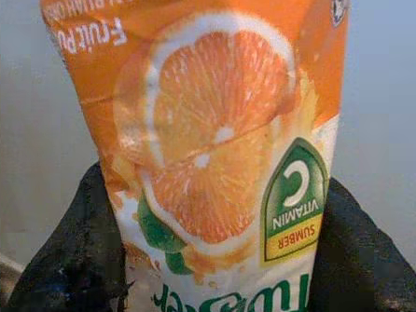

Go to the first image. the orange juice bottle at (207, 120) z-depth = 2.3 inches.
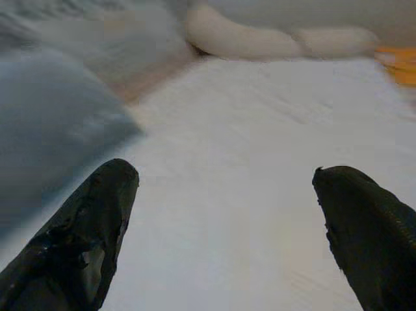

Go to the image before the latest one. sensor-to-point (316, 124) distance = 2.5 inches.
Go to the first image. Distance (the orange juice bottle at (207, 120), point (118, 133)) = 0.6 inches.
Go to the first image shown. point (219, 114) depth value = 2.3 inches.
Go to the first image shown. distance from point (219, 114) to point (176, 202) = 0.6 inches.
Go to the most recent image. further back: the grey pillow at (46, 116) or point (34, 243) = The grey pillow at (46, 116).
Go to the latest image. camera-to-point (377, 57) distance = 37.5 inches.
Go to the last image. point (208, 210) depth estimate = 15.4 inches.
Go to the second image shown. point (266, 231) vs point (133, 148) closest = Point (266, 231).
